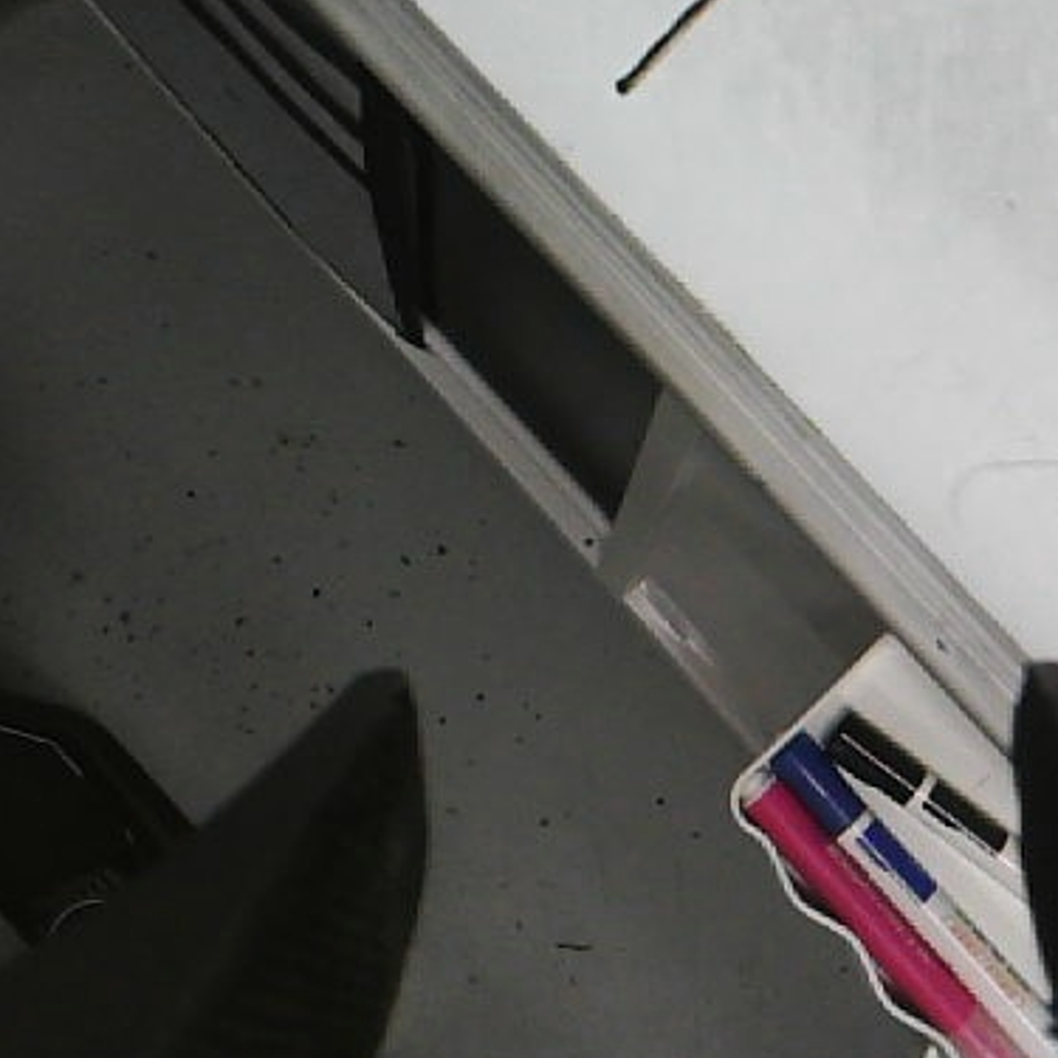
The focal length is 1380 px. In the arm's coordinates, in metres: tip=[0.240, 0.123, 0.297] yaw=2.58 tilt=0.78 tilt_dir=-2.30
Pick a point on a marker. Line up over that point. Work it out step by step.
Marker: at (808, 771)
Going straight down, the gripper lands at: (517, 976)
Offset right in the image ≈ 0.077 m
Offset up in the image ≈ 0.046 m
Image right, in the arm's axes = (cos(yaw), sin(yaw)) = (cos(2.58), sin(2.58)) = (-0.846, 0.533)
Image up, in the arm's axes = (-sin(yaw), cos(yaw)) = (-0.533, -0.846)
Move = offset right × image right + offset up × image up = 0.077 × (-0.846, 0.533) + 0.046 × (-0.533, -0.846) = (-0.090, 0.002) m
Target = tip + move = (0.240, 0.123) + (-0.090, 0.002) = (0.150, 0.125) m
Length of the move = √((-0.090)² + 0.002²) = 0.090 m
Lined up before moving (within 0.02 m)? 0.090 ≥ 0.02, so no
